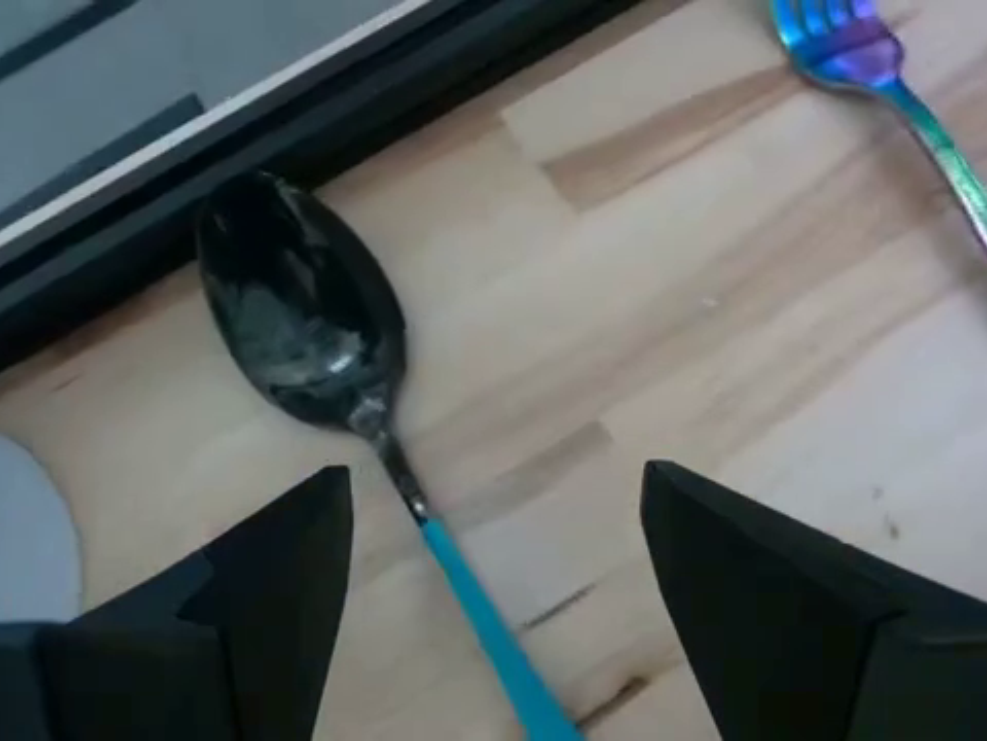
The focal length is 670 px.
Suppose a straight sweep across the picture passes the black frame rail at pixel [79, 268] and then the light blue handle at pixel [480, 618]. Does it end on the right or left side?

right

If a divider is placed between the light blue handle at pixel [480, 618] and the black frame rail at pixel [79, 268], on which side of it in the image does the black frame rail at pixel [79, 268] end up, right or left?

left

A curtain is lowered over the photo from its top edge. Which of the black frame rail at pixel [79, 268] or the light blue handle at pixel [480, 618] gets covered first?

the black frame rail

